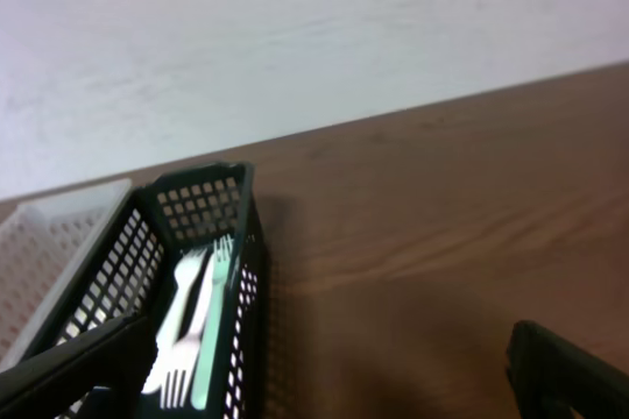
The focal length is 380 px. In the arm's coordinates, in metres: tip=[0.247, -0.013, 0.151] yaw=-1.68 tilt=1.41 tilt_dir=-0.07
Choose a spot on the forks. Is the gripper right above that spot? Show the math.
Forks: at (193, 314)
Going straight down, the gripper lands: below the picture
Offset right in the picture ≈ -0.146 m
Offset up in the picture ≈ 0.144 m
Picture right, in the arm's axes = (cos(yaw), sin(yaw)) = (cos(-1.68), sin(-1.68)) = (-0.109, -0.994)
Picture up, in the arm's axes = (-sin(yaw), cos(yaw)) = (0.994, -0.109)
Move = offset right · picture right + offset up · picture up = -0.146 · (-0.109, -0.994) + 0.144 · (0.994, -0.109) = (0.159, 0.129) m
Target = tip + move = (0.247, -0.013) + (0.159, 0.129) = (0.406, 0.116) m
Length of the move = √(0.159² + 0.129²) = 0.205 m
Lined up (within 0.02 m)? 0.205 ≥ 0.02, so no
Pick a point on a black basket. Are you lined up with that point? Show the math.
Black basket: at (205, 203)
Going straight down, the gripper lands: below the picture
Offset right in the picture ≈ -0.146 m
Offset up in the picture ≈ 0.246 m
Picture right, in the arm's axes = (cos(yaw), sin(yaw)) = (cos(-1.68), sin(-1.68)) = (-0.109, -0.994)
Picture up, in the arm's axes = (-sin(yaw), cos(yaw)) = (0.994, -0.109)
Move = offset right · picture right + offset up · picture up = -0.146 · (-0.109, -0.994) + 0.246 · (0.994, -0.109) = (0.260, 0.118) m
Target = tip + move = (0.247, -0.013) + (0.260, 0.118) = (0.507, 0.105) m
Length of the move = √(0.260² + 0.118²) = 0.286 m
Lined up (within 0.02 m)? 0.286 ≥ 0.02, so no
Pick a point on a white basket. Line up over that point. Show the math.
White basket: at (29, 256)
Going straight down, the gripper lands: below the picture
Offset right in the picture ≈ -0.314 m
Offset up in the picture ≈ 0.207 m
Picture right, in the arm's axes = (cos(yaw), sin(yaw)) = (cos(-1.68), sin(-1.68)) = (-0.109, -0.994)
Picture up, in the arm's axes = (-sin(yaw), cos(yaw)) = (0.994, -0.109)
Move = offset right · picture right + offset up · picture up = -0.314 · (-0.109, -0.994) + 0.207 · (0.994, -0.109) = (0.240, 0.290) m
Target = tip + move = (0.247, -0.013) + (0.240, 0.290) = (0.487, 0.277) m
Length of the move = √(0.240² + 0.290²) = 0.376 m
Lined up already (within 0.02 m)? 0.376 ≥ 0.02, so no
